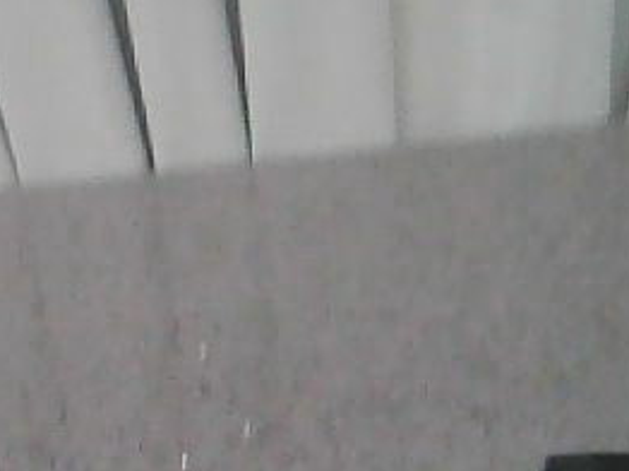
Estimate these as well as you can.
### For this image, is point column 474, row 265 less than 30 cm away from the camera? Return a boolean.
False

### Taking point column 517, row 368 as the reference, how far behind it is point column 289, row 179 in depth?
Approximately 15.4 cm

### What is the depth value of point column 274, row 313?
Approximately 59.3 cm

### From the camera, how far is point column 452, row 455?
Approximately 50.5 cm

### Distance of point column 133, row 414 from the lens?
Approximately 53.7 cm

### What's the spatial distance between point column 289, row 179 and point column 452, row 455?
Approximately 24.5 cm

### i need the depth for point column 15, row 13
Approximately 64.7 cm

### Can you estimate how far point column 15, row 13 is from point column 133, row 414?
Approximately 24.4 cm

